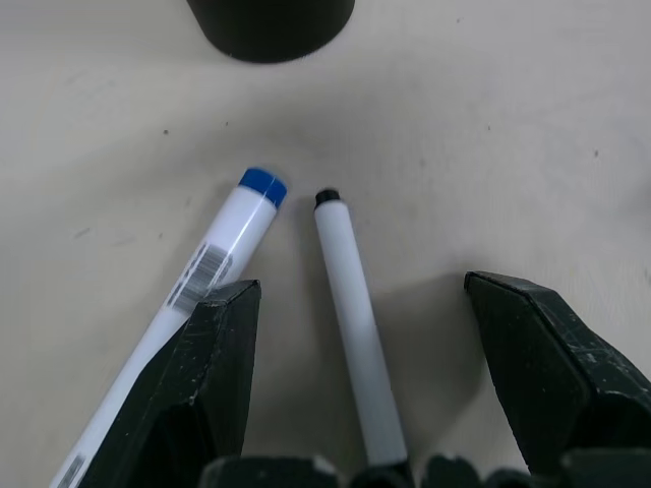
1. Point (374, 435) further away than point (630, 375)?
yes
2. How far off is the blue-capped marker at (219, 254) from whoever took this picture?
approximately 10.2 cm
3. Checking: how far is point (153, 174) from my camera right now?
approximately 12.5 cm
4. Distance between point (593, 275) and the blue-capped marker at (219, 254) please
approximately 10.0 cm
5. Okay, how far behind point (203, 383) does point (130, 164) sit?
approximately 6.5 cm
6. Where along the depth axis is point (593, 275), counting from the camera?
approximately 10.8 cm
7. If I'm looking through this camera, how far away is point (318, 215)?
approximately 10.7 cm
